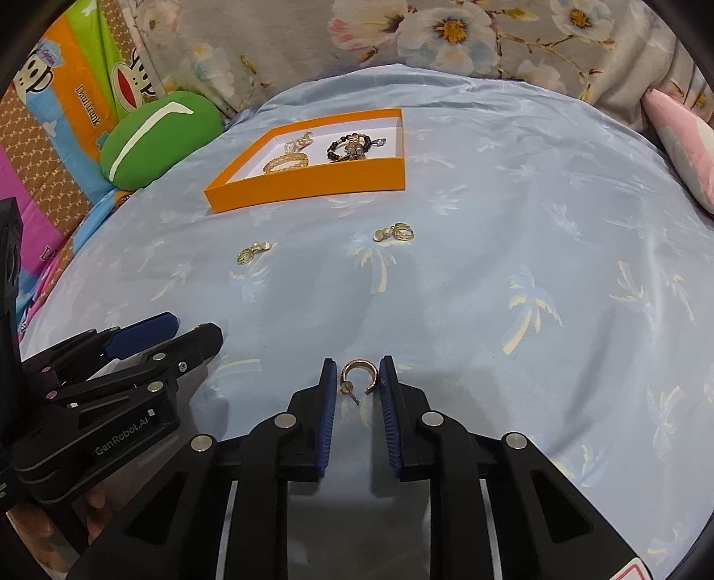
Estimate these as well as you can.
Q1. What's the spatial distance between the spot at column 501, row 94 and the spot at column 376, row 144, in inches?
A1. That's roughly 12.6 in.

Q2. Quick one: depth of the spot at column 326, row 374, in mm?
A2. Approximately 108 mm.

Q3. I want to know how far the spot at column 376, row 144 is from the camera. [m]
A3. Its depth is about 0.303 m.

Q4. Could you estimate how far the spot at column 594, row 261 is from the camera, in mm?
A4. The camera is 140 mm from the spot at column 594, row 261.

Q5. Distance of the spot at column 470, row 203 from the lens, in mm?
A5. Somewhere near 198 mm.

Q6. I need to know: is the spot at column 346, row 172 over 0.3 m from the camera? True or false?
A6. False.

